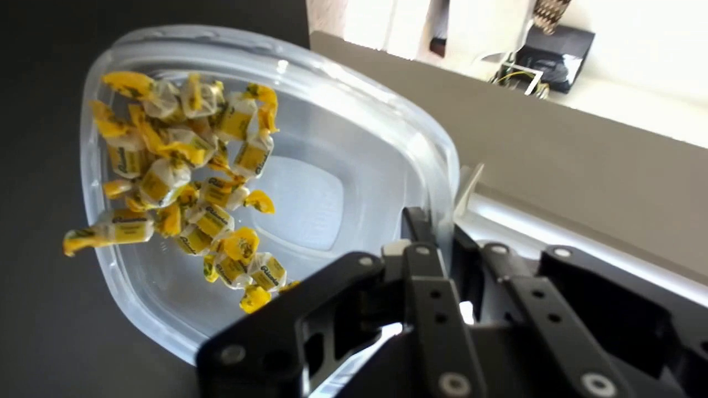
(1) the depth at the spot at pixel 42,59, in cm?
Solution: Depth: 26.3 centimeters.
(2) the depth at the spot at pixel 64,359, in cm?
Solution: Depth: 36.7 centimeters.
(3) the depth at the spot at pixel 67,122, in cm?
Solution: Depth: 29.0 centimeters.
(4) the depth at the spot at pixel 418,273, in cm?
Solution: Depth: 11.3 centimeters.
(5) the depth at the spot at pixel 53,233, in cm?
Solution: Depth: 31.3 centimeters.
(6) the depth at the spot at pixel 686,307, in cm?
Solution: Depth: 9.9 centimeters.
